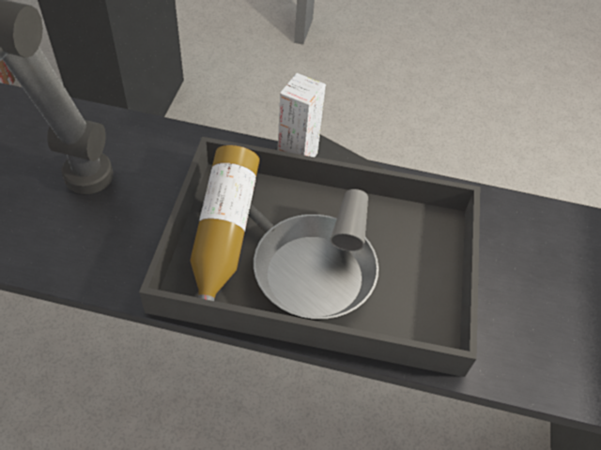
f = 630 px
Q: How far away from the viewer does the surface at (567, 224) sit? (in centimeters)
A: 138 cm
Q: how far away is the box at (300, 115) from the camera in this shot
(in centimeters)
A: 129 cm
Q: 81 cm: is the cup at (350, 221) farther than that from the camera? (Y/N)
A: Y
